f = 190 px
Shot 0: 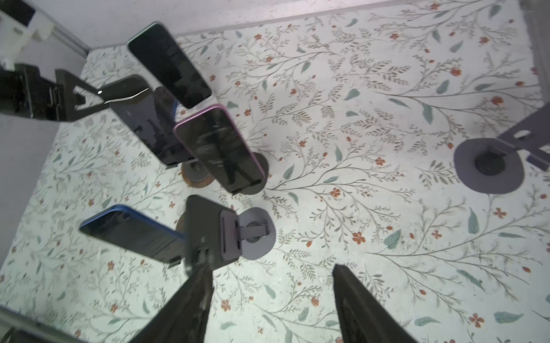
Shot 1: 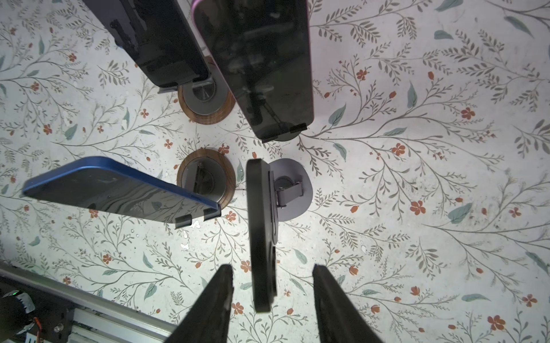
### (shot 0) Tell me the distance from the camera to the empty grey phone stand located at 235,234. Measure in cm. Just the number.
27

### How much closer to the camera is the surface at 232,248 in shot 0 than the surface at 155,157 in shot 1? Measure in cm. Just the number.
5

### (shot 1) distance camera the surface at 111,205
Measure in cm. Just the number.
17

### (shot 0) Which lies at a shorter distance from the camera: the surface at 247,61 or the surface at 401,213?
surface at 401,213

